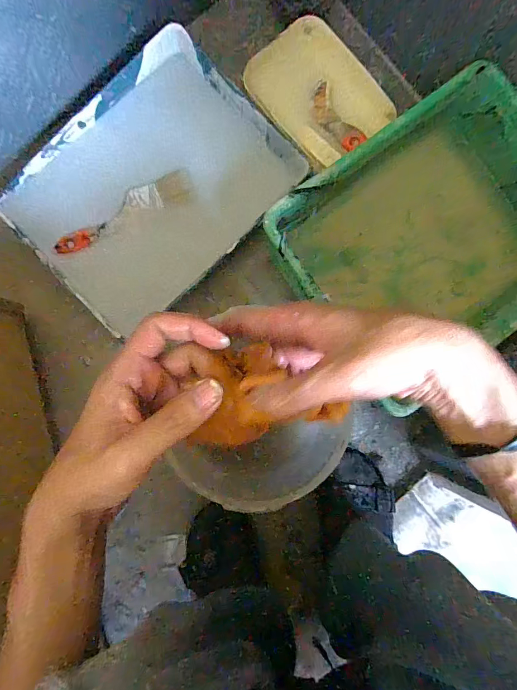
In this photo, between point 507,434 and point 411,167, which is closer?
point 507,434

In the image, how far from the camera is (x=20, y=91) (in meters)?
0.493

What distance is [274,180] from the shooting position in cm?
55.4

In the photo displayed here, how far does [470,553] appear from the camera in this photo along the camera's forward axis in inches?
20.78

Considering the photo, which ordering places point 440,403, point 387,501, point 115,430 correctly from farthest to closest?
point 387,501, point 440,403, point 115,430

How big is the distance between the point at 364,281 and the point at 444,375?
0.389 meters

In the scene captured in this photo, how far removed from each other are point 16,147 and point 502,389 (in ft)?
2.259

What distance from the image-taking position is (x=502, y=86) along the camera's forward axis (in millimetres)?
520

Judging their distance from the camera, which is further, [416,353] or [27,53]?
[27,53]

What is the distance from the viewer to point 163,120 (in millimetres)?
546

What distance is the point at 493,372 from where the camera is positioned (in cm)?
22.0

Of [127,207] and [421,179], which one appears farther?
[421,179]

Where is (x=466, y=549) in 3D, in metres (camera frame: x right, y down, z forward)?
(0.305, 0.302, 0.536)

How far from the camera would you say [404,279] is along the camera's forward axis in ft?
1.961

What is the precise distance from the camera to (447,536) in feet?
1.864

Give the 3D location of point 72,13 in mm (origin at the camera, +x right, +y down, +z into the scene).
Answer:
(-232, -412, 473)

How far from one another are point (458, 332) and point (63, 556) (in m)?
0.278

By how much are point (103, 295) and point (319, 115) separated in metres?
0.405

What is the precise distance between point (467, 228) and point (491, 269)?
76mm

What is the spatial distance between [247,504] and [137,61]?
610mm

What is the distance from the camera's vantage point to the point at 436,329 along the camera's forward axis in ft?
0.726

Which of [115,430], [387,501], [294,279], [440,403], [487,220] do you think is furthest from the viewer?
[487,220]

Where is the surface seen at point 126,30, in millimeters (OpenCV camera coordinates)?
(-193, -454, 551)
